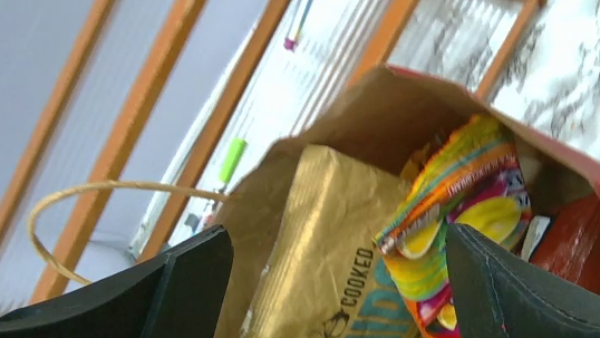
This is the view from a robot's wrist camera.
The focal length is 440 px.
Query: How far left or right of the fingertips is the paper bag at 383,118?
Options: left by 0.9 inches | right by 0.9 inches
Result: right by 0.9 inches
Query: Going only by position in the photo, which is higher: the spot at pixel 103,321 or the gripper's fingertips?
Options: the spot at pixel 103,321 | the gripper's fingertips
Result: the gripper's fingertips
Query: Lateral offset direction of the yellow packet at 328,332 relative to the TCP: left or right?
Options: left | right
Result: left
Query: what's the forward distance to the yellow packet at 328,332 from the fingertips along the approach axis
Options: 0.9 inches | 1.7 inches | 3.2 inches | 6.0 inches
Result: 0.9 inches
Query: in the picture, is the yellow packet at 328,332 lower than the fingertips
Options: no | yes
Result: yes
